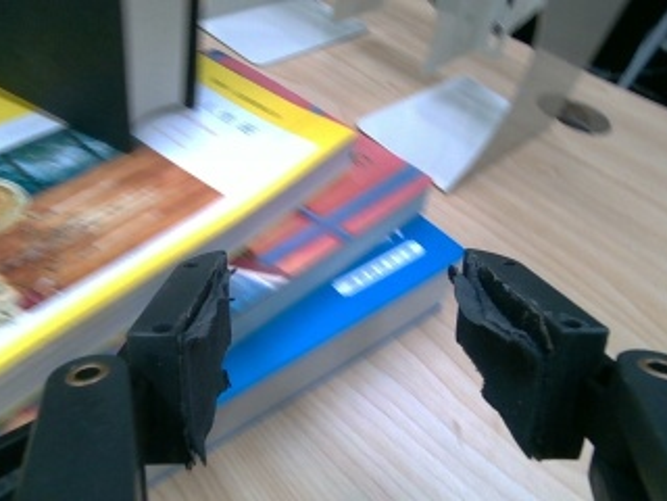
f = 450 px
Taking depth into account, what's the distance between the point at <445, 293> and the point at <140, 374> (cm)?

17.2 centimetres

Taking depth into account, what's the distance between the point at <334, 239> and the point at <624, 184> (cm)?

25.0 centimetres

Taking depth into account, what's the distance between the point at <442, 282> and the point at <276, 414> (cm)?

9.2 centimetres

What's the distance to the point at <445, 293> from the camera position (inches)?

8.6 inches

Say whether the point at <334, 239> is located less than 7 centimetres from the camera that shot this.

no

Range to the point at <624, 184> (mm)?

320 millimetres

